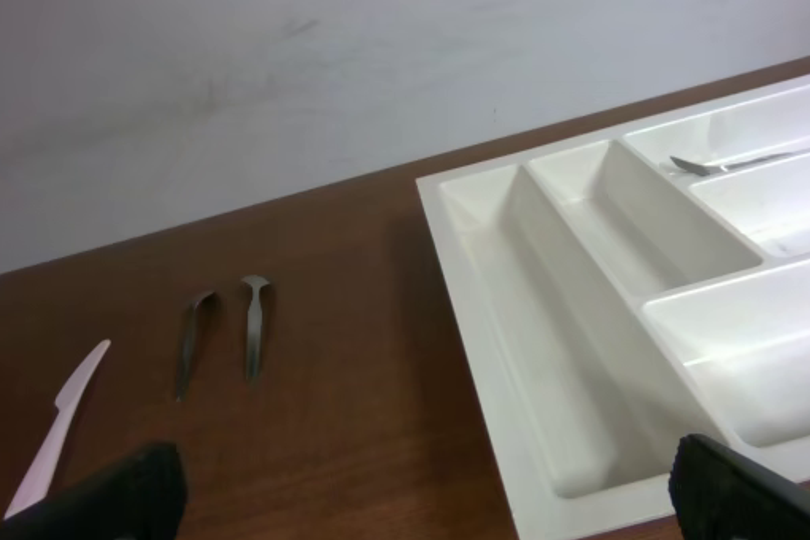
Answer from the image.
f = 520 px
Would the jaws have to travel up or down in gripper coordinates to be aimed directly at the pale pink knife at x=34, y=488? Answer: Down.
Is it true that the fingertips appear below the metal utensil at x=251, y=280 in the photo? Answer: Yes.
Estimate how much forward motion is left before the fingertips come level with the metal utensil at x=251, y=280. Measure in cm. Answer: About 35.7 centimetres.
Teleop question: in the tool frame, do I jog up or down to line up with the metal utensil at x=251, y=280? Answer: Down.
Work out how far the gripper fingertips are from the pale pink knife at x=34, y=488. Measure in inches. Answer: About 14.3 inches.
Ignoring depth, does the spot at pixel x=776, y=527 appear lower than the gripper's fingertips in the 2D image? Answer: Yes.
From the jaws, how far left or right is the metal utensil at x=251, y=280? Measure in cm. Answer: Left 16.7 centimetres.
